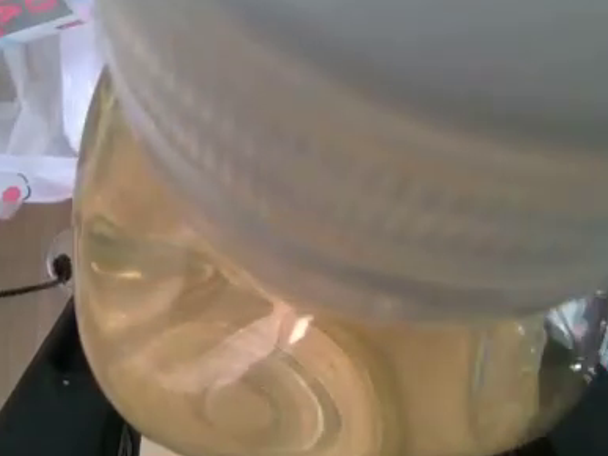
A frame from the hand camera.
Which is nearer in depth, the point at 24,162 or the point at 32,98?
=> The point at 24,162.
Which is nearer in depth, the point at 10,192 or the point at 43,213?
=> The point at 10,192.
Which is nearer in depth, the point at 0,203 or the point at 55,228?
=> The point at 0,203.
